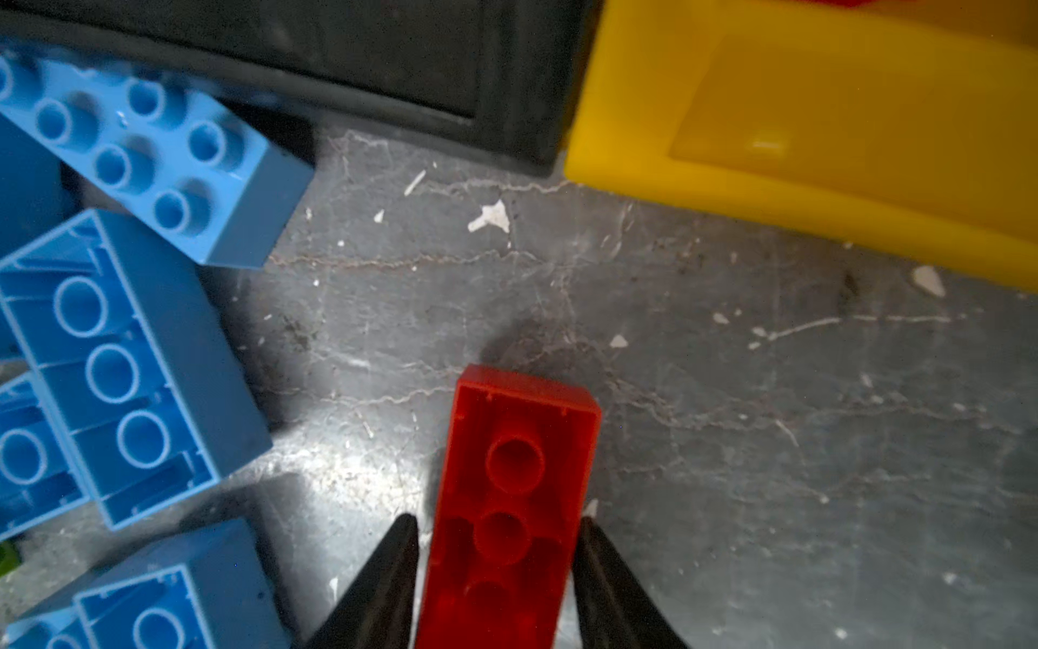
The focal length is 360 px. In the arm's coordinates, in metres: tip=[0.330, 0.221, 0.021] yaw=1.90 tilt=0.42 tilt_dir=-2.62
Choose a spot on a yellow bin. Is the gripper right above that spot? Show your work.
Yellow bin: at (852, 125)
Where the gripper would land: (492, 531)
Gap right in the image: about 0.056 m
Gap up in the image: about 0.079 m
Image right, in the arm's axes = (cos(yaw), sin(yaw)) = (cos(1.90), sin(1.90)) = (-0.323, 0.946)
Image up, in the arm's axes = (-sin(yaw), cos(yaw)) = (-0.946, -0.323)
Move = gap right * image right + gap up * image up = 0.056 * (-0.323, 0.946) + 0.079 * (-0.946, -0.323) = (-0.093, 0.027) m
Goal = tip + move = (0.330, 0.221) + (-0.093, 0.027) = (0.237, 0.248) m
Length of the move = sqrt((-0.093)^2 + 0.027^2) = 0.097 m
Lined up (within 0.02 m)? 0.097 >= 0.02, so no
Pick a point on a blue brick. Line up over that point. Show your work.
Blue brick: at (149, 138)
Where the gripper would land: (492, 531)
Gap right in the image: about -0.077 m
Gap up in the image: about 0.092 m
Image right, in the arm's axes = (cos(yaw), sin(yaw)) = (cos(1.90), sin(1.90)) = (-0.323, 0.946)
Image up, in the arm's axes = (-sin(yaw), cos(yaw)) = (-0.946, -0.323)
Move = gap right * image right + gap up * image up = -0.077 * (-0.323, 0.946) + 0.092 * (-0.946, -0.323) = (-0.062, -0.103) m
Goal = tip + move = (0.330, 0.221) + (-0.062, -0.103) = (0.268, 0.118) m
Length of the move = sqrt((-0.062)^2 + (-0.103)^2) = 0.120 m
Lined up already (within 0.02 m)? 0.120 >= 0.02, so no
